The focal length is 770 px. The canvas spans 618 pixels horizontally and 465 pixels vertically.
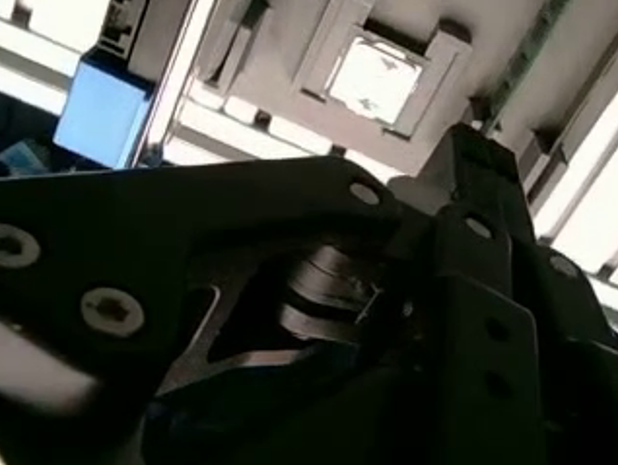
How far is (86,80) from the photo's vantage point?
206 millimetres

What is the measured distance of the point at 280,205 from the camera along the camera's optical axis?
0.11m

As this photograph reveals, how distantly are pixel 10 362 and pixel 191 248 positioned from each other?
2.6cm

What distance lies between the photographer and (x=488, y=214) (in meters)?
0.13

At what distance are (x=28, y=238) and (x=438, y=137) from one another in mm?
297

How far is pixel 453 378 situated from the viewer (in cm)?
8.3

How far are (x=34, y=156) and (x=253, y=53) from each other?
105.3 cm

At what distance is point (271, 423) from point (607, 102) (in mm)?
313

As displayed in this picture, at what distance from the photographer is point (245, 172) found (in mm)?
109

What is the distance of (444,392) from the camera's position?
0.08m

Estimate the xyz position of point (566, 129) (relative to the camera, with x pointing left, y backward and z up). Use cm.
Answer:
(-11.8, -34.2, 4.7)

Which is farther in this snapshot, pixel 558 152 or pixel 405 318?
pixel 558 152

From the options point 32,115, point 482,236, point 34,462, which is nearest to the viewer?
point 34,462

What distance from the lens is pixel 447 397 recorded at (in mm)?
80

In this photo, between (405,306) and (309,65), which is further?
(309,65)

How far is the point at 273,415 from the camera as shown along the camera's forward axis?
0.08 metres

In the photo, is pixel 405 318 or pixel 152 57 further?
pixel 152 57

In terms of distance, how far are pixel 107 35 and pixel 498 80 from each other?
0.20 meters

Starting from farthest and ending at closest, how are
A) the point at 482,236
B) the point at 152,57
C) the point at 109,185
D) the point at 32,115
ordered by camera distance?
the point at 32,115 → the point at 152,57 → the point at 482,236 → the point at 109,185

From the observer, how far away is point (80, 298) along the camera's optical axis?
78mm

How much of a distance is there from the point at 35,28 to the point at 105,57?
0.18 meters

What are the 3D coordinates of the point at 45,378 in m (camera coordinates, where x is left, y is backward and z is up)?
(0.024, -0.073, -0.013)

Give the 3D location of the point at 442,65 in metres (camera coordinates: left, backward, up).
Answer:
(-0.060, -0.338, 0.075)
